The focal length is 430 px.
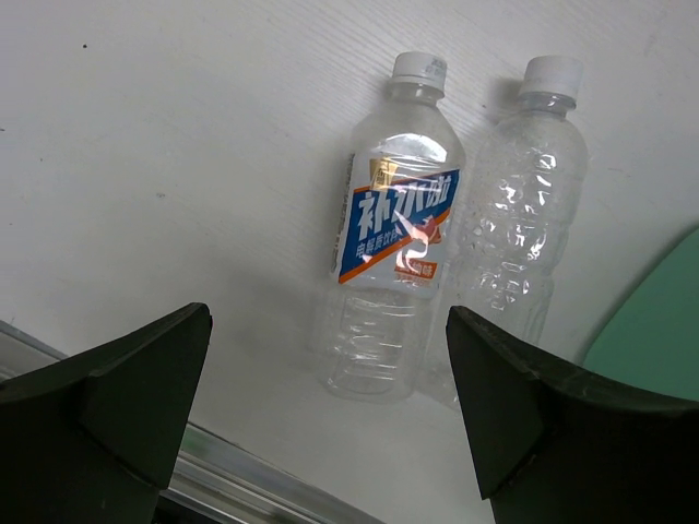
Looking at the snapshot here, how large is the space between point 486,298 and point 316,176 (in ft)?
0.469

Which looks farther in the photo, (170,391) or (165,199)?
(165,199)

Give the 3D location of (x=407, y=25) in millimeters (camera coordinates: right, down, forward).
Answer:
(41, -148, 261)

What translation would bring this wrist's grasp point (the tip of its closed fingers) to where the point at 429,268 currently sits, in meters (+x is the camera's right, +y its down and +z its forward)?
(0.053, -0.016, 0.079)

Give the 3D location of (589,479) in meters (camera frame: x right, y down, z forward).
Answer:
(0.038, 0.033, 0.065)

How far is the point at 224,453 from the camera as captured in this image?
12.48 inches

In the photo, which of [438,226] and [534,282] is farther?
[534,282]

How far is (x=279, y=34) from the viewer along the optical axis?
0.852 ft

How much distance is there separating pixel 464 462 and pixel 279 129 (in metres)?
0.275

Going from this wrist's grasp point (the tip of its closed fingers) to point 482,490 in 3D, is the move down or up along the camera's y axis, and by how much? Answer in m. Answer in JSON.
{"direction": "down", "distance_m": 0.042}

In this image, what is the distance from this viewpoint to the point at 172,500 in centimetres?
32.3

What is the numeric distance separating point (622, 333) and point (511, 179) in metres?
0.126

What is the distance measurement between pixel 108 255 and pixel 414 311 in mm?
204

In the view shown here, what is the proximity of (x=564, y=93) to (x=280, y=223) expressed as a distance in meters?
0.182

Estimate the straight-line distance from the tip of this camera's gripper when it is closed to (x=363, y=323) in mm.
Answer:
93

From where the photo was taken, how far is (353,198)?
0.222 m

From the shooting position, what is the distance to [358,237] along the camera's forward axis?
22.3 centimetres

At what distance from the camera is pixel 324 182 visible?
27.9 cm

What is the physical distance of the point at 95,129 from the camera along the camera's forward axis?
0.268 m

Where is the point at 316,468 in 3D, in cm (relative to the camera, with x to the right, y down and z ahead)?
(-1.9, 15.2, 32.1)

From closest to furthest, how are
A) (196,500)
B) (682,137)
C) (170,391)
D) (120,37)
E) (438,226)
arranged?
1. (170,391)
2. (438,226)
3. (120,37)
4. (682,137)
5. (196,500)

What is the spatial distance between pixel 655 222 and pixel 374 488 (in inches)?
10.95

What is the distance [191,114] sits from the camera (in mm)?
268

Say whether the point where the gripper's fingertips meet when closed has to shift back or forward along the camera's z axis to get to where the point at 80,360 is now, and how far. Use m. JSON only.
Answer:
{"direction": "back", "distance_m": 0.057}

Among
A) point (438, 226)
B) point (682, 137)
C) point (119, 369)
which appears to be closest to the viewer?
point (119, 369)

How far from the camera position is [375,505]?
0.329 m

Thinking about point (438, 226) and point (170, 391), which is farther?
point (438, 226)
